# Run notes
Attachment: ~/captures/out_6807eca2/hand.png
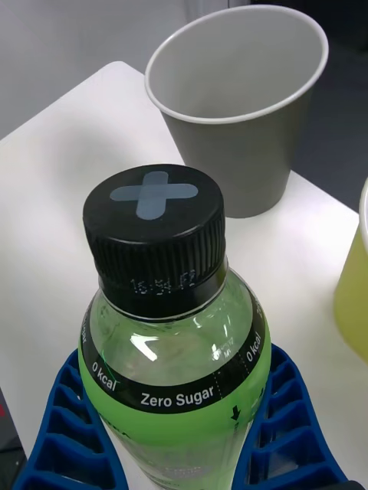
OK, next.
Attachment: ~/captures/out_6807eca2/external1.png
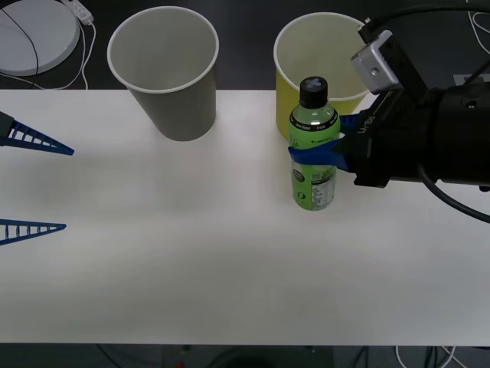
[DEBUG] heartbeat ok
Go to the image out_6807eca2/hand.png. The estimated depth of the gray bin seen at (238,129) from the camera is 31.1 centimetres.
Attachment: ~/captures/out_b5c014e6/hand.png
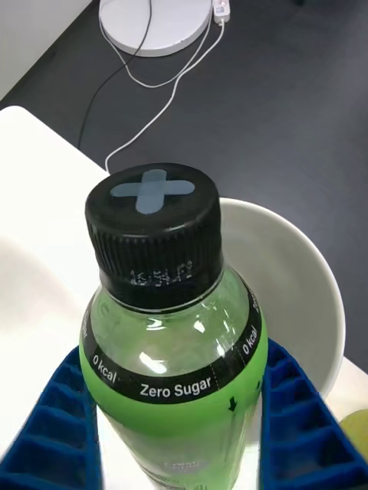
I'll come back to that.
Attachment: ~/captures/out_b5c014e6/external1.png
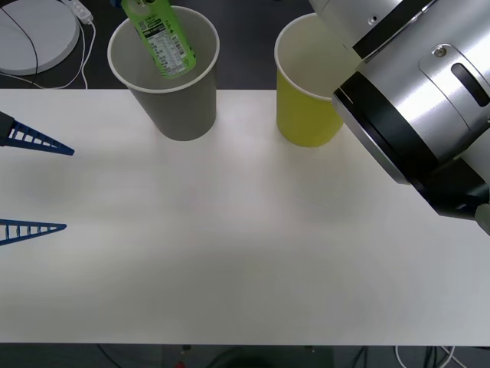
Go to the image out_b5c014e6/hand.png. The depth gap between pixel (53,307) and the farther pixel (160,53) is 96.4 centimetres.
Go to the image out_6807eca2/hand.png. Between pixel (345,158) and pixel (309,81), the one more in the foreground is pixel (309,81).
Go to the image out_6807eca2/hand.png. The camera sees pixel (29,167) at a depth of 70.2 centimetres.
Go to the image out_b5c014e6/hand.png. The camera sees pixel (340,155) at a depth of 126.7 centimetres.
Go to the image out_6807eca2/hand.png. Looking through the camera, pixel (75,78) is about 159.8 centimetres away.
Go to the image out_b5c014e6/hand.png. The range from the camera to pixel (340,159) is 126.4 centimetres.
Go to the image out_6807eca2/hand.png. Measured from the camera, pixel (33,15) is 131.2 centimetres away.
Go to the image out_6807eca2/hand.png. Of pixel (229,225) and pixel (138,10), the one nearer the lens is pixel (229,225).
